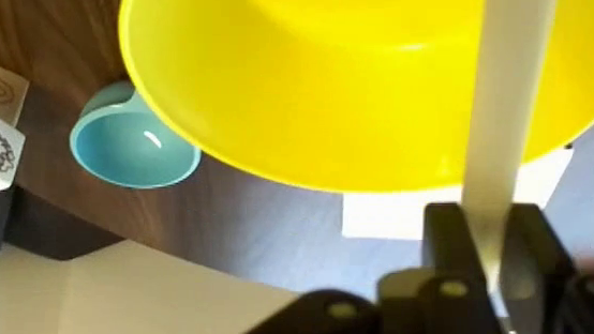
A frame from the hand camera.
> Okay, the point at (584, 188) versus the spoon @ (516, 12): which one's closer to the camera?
I'd say the spoon @ (516, 12).
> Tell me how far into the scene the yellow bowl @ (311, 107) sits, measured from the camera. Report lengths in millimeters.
I'd say 346 millimeters.
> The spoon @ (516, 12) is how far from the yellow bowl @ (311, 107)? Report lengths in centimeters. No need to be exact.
~22 centimeters
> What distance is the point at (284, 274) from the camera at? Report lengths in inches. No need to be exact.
It's about 24 inches away.
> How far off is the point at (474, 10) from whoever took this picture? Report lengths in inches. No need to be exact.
I'd estimate 13 inches.
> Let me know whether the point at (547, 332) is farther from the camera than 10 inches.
No
